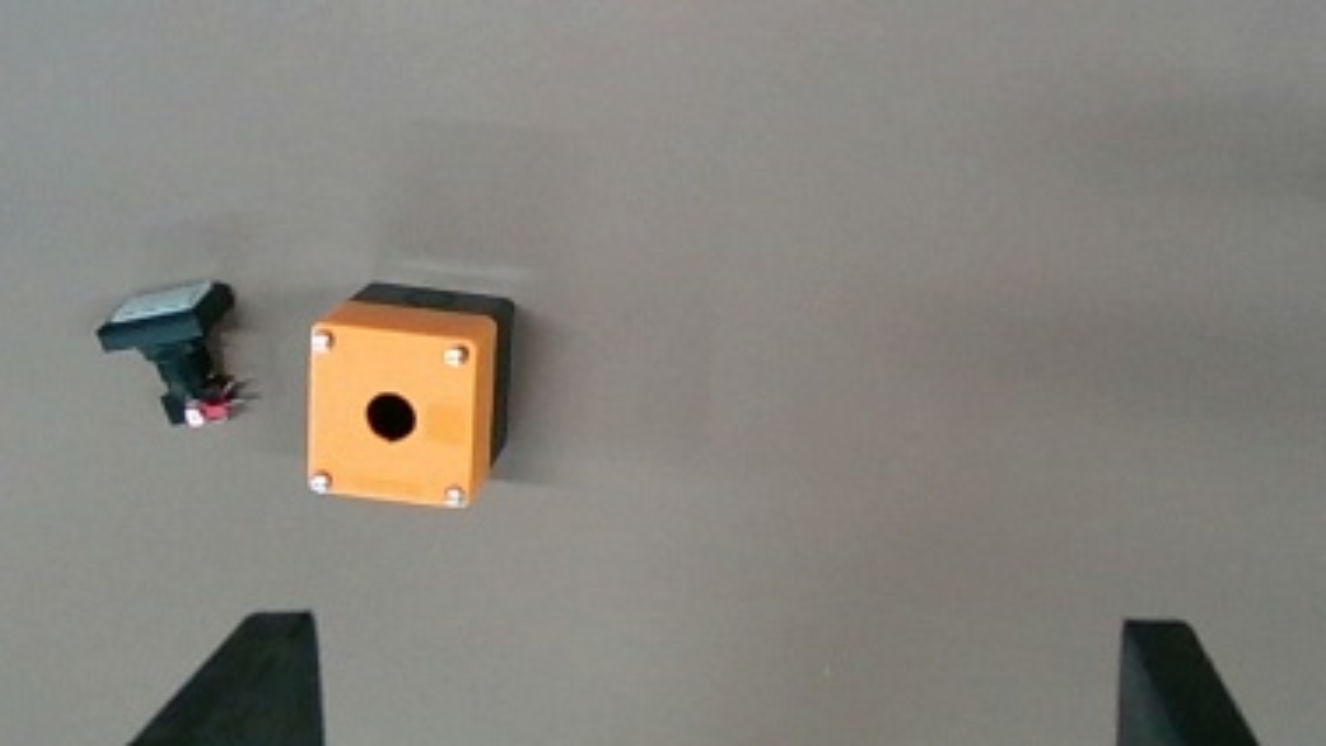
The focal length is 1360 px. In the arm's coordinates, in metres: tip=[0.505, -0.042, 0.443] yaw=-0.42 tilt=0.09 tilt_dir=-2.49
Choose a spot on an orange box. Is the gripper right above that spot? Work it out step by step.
Orange box: at (411, 362)
Spot straight below the gripper: (826, 153)
Offset right in the image ~ -0.176 m
Offset up in the image ~ -0.080 m
Image right, in the arm's axes = (cos(yaw), sin(yaw)) = (cos(-0.42), sin(-0.42)) = (0.913, -0.408)
Image up, in the arm's axes = (-sin(yaw), cos(yaw)) = (0.408, 0.913)
Move = offset right * image right + offset up * image up = -0.176 * (0.913, -0.408) + (-0.080) * (0.408, 0.913) = (-0.193, -0.001) m
Goal = tip + move = (0.505, -0.042) + (-0.193, -0.001) = (0.312, -0.043) m
Length of the move = sqrt((-0.193)**2 + (-0.001)**2) = 0.193 m
Lined up (within 0.02 m)? 0.193 >= 0.02, so no
